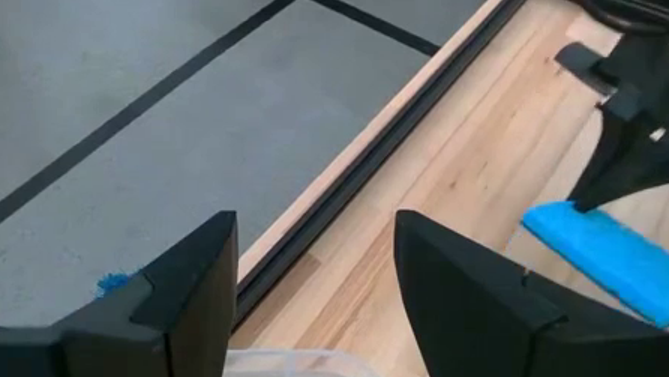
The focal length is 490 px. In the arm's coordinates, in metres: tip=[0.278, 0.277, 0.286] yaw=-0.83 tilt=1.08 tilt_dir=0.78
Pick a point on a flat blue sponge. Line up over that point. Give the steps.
Flat blue sponge: pixel (620, 262)
Going straight down, the gripper lands: below the image
Offset right in the image ~ 0.217 m
Offset up in the image ~ 0.112 m
Image right, in the arm's axes = (cos(yaw), sin(yaw)) = (cos(-0.83), sin(-0.83)) = (0.675, -0.738)
Image up, in the arm's axes = (-sin(yaw), cos(yaw)) = (0.738, 0.675)
Move = offset right * image right + offset up * image up = 0.217 * (0.675, -0.738) + 0.112 * (0.738, 0.675) = (0.229, -0.085) m
Target = tip + move = (0.278, 0.277) + (0.229, -0.085) = (0.507, 0.192) m
Distance to move = sqrt(0.229**2 + (-0.085)**2) = 0.244 m
Lined up before the move (within 0.02 m)? 0.244 >= 0.02, so no
